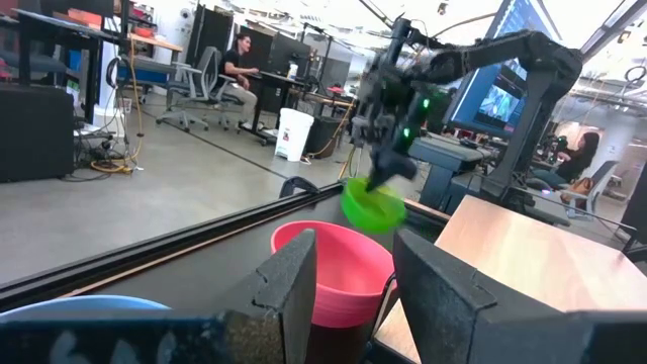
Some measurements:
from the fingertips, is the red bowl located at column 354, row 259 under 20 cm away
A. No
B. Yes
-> A
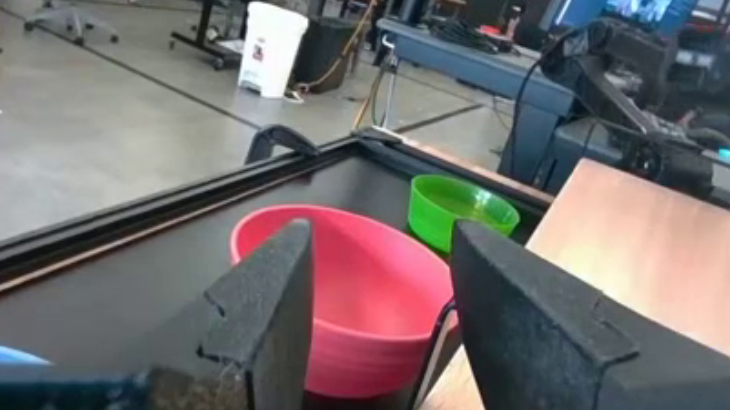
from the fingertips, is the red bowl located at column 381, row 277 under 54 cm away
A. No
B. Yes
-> B
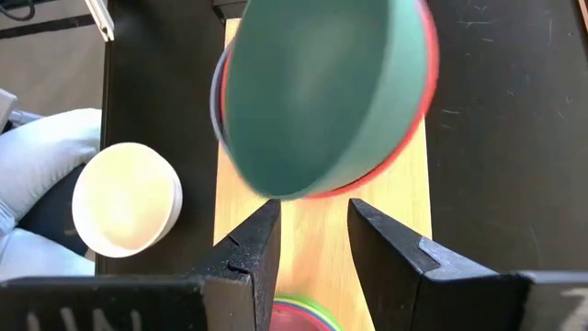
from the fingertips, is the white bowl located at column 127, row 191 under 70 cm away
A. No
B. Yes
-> B
